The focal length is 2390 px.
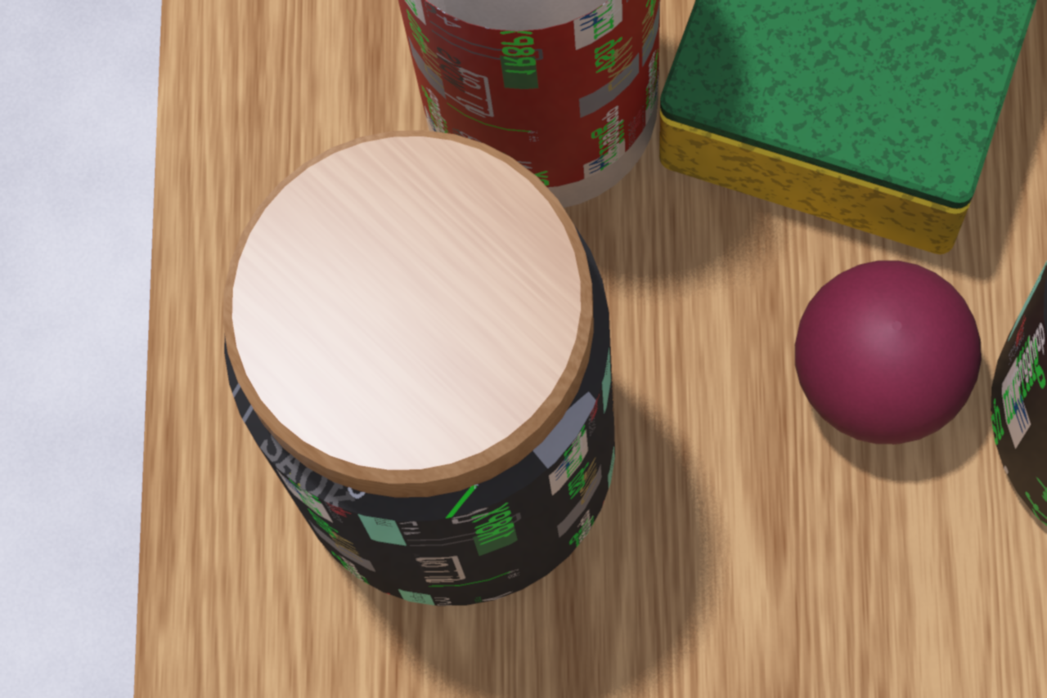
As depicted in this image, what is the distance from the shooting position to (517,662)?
1.702 ft

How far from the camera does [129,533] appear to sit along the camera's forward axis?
53.4cm

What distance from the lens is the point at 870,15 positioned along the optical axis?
0.52m

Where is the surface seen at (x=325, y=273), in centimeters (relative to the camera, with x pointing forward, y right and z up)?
(42.6, -3.5, 1.4)

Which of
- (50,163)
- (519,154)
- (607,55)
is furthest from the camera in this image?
(50,163)

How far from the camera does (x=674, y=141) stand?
52.9 centimetres

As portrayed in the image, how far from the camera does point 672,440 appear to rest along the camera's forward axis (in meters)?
0.53

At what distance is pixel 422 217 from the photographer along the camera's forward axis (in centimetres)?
42.8

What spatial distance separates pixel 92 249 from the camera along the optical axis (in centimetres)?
55.3

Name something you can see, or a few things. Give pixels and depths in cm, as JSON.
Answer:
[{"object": "jar", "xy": [425, 364], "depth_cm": 42.1}]

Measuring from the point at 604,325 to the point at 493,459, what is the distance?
0.04 meters

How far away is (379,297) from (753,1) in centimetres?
13.8

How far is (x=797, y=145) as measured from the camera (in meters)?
0.51

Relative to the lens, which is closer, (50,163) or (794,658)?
(794,658)

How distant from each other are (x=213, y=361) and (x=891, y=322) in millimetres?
154

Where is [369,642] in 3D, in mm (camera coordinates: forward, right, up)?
(522, -34, -64)

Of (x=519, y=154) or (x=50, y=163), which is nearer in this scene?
(x=519, y=154)

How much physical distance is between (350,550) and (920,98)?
15.5cm
